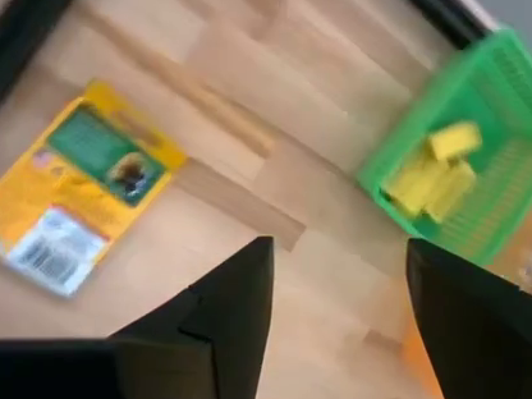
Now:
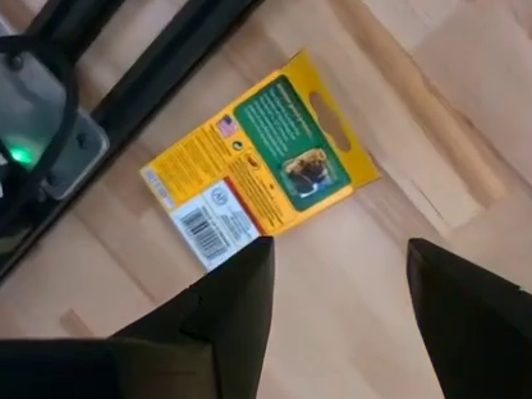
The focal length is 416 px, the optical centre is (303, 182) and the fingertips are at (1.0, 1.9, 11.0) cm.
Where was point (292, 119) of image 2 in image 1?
[103, 135]
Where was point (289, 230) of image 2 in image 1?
[130, 227]
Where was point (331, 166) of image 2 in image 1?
[148, 163]
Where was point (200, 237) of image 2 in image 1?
[46, 266]
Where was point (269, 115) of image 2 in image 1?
[81, 137]
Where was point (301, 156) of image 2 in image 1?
[119, 163]
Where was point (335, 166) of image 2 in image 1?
[151, 162]
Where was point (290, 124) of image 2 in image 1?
[103, 140]
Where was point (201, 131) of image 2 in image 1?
[15, 169]
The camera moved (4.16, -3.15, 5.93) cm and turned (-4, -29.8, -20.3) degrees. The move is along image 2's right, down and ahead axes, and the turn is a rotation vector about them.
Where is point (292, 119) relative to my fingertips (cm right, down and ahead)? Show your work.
Same point in image 1: (103, 135)
Lens distortion: small
With the camera's turn undone = (103, 135) rotated by (4, 29.8, 20.3) degrees = (359, 86)
Disparity in x = 359 - 292 = 67 px
Pixels from centre = 359 - 303 = 56 px
Depth = (focal length * move right - pixels from centre * move ahead) / disparity = (416 * 4.16 - 56 * 5.93) / 67 = (1730.56 - 332.08) / 67 = 1398.48 / 67 = 20.9 cm
Right of the camera = (x - centre x) * depth / focal length = (292 - 303) * 20.9 / 416 = -0.6 cm
Down from the camera = (y - centre y) * depth / focal length = (119 - 182) * 20.9 / 416 = -3.2 cm
From the fingertips = (right, down, depth) - fingertips = (-0.6, -3.2, 20.9) - (1.0, 1.9, 11.0) = (-1.6, -5.1, 9.9) cm
Would the fingertips close on that exact spot? no
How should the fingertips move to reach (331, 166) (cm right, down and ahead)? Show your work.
Same point in image 1: (148, 163)
Lens distortion: small
With the camera's turn undone = (148, 163) rotated by (4, 29.8, 20.3) degrees = (388, 122)
Disparity in x = 388 - 331 = 57 px
Pixels from centre = 388 - 303 = 85 px
Depth = (focal length * move right - pixels from centre * move ahead) / disparity = (416 * 4.16 - 85 * 5.93) / 57 = (1730.56 - 504.05) / 57 = 1226.51 / 57 = 21.5 cm
Right of the camera = (x - centre x) * depth / focal length = (331 - 303) * 21.5 / 416 = 1.4 cm
Down from the camera = (y - centre y) * depth / focal length = (166 - 182) * 21.5 / 416 = -0.8 cm
From the fingertips = (right, down, depth) - fingertips = (1.4, -0.8, 21.5) - (1.0, 1.9, 11.0) = (0.4, -2.7, 10.5) cm
Would the fingertips close on that exact spot? no
